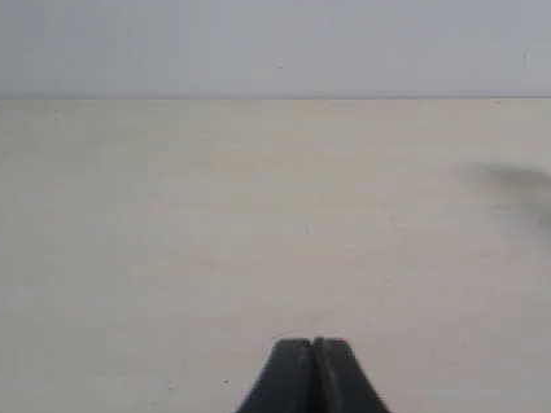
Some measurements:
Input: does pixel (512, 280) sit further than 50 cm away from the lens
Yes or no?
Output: No
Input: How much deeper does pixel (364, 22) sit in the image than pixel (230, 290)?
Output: 21.7 cm
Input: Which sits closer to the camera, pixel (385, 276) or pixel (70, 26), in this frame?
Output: Pixel (385, 276)
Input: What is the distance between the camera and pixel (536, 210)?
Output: 48.6 cm
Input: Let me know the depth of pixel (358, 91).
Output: 68.1 cm
